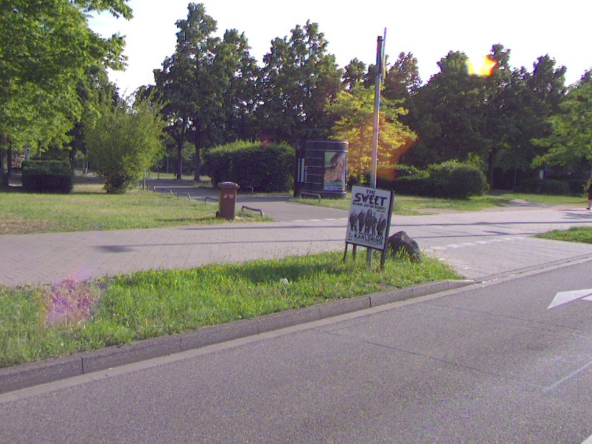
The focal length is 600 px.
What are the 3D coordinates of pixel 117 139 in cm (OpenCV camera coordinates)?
(-829, -369, 2712)

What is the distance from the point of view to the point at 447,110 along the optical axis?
60.3 meters

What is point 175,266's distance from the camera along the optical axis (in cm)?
774

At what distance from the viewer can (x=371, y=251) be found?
1050 centimetres

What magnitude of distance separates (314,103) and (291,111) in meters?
1.98

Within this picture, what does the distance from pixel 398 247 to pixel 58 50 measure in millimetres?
8091

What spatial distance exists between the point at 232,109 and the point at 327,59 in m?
8.62

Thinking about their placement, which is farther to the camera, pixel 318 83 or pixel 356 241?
pixel 318 83

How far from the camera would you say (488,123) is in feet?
189

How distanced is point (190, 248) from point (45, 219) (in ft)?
15.1

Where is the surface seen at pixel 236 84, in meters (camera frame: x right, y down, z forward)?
(-4.81, -10.73, 48.50)

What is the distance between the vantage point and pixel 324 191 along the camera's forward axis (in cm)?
2812

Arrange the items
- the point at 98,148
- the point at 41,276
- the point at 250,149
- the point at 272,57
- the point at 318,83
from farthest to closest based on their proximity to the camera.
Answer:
1. the point at 272,57
2. the point at 318,83
3. the point at 250,149
4. the point at 98,148
5. the point at 41,276

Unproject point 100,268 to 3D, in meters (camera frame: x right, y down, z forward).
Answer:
(-2.48, 0.59, 7.46)

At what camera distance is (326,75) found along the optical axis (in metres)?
50.2

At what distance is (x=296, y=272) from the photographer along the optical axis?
8.39m

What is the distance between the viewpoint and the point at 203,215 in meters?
15.2

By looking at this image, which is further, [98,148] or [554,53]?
[554,53]

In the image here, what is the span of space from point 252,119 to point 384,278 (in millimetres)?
50801

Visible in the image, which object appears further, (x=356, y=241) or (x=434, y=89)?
(x=434, y=89)

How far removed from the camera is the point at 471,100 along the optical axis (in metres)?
54.7

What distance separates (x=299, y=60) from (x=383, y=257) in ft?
144

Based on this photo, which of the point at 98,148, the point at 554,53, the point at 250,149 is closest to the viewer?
the point at 98,148
